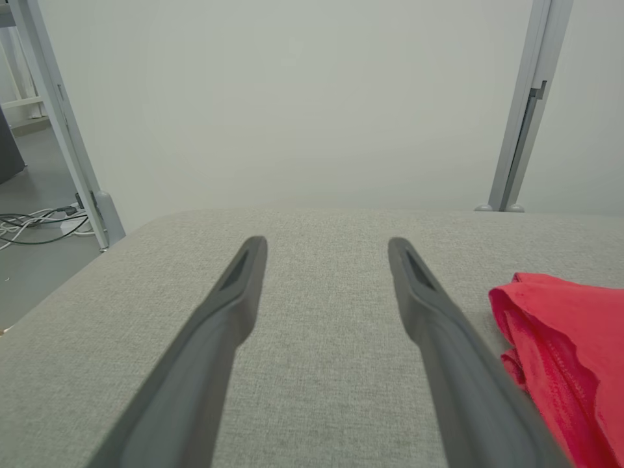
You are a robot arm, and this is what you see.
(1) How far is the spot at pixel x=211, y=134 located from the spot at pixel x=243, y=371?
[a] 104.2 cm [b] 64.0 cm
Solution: b
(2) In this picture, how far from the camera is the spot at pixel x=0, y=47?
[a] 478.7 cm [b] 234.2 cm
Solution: b
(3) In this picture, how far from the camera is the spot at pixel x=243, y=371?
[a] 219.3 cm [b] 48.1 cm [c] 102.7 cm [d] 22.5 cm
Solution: d
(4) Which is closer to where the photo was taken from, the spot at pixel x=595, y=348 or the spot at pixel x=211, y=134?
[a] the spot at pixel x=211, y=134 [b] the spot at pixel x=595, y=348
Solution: b
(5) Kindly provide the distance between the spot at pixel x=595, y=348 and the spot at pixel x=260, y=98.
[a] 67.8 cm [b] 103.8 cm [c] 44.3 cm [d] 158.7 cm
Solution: a
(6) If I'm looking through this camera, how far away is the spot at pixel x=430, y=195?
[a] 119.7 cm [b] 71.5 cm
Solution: b
